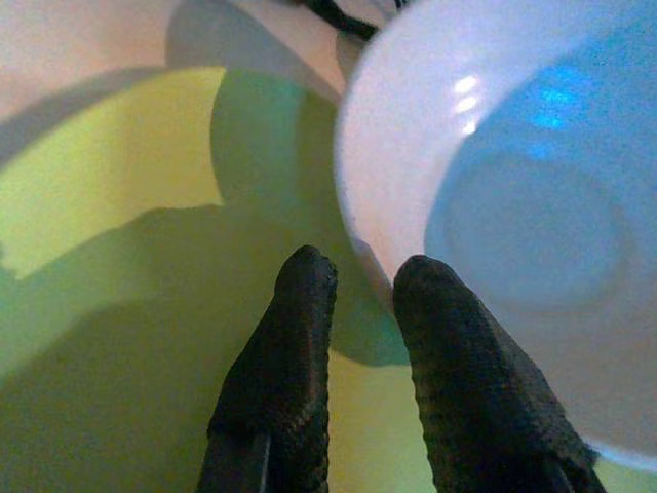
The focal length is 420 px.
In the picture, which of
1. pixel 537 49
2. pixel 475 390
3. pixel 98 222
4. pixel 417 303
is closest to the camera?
pixel 475 390

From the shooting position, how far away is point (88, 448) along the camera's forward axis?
0.276 ft

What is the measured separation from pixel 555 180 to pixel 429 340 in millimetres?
109

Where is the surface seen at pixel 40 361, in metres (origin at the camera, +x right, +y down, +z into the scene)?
(-0.061, 0.023, 0.087)

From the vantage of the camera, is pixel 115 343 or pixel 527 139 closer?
pixel 115 343

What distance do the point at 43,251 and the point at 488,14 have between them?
144 millimetres

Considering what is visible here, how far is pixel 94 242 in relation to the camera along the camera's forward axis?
101mm

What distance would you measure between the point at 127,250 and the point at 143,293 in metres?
0.012

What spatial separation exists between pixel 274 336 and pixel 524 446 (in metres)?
0.040

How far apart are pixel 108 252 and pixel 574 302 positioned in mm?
141

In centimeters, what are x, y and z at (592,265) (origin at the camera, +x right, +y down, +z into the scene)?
(9.0, 0.4, 14.2)

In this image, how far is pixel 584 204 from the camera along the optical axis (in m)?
0.149

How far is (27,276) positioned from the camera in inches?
3.56

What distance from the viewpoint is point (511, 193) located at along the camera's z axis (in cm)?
15.0

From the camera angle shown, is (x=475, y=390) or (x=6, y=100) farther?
(x=6, y=100)

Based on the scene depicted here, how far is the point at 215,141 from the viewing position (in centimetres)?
13.0

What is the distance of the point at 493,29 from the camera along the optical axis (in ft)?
0.443

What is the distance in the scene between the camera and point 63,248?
0.097 metres

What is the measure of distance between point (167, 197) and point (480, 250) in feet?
0.330

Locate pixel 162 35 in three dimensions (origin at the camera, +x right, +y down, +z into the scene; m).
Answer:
(-0.074, -0.096, 0.181)

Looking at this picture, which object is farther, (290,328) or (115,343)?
(115,343)

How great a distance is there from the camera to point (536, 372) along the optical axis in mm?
64

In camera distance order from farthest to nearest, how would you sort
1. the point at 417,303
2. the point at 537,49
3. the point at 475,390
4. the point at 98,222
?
the point at 537,49 → the point at 98,222 → the point at 417,303 → the point at 475,390
